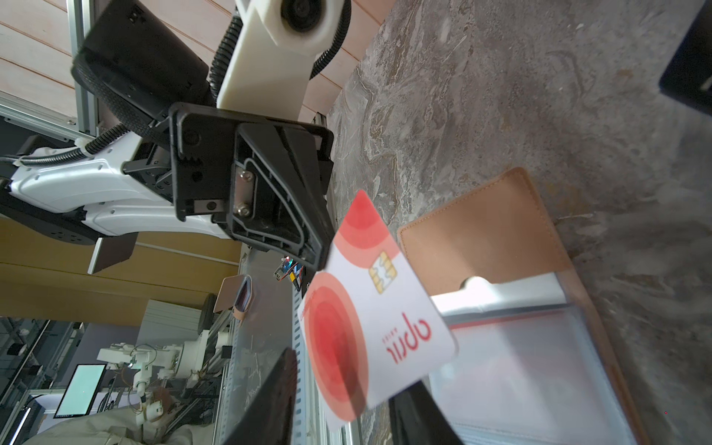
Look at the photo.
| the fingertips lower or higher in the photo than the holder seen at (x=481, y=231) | Lower. |
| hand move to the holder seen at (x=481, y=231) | Right: 0.099 m / up: 0.004 m / forward: 0.085 m. |
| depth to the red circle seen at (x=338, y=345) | 0.101 m. |
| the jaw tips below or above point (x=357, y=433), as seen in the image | Above. |
